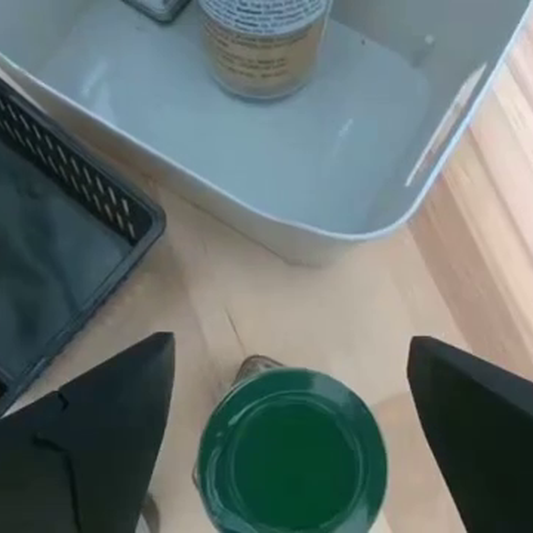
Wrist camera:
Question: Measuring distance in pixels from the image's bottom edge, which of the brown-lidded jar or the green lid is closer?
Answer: the green lid

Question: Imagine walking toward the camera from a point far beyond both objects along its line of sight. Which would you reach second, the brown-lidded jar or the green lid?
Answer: the green lid

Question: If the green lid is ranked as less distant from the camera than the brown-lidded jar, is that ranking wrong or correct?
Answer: correct

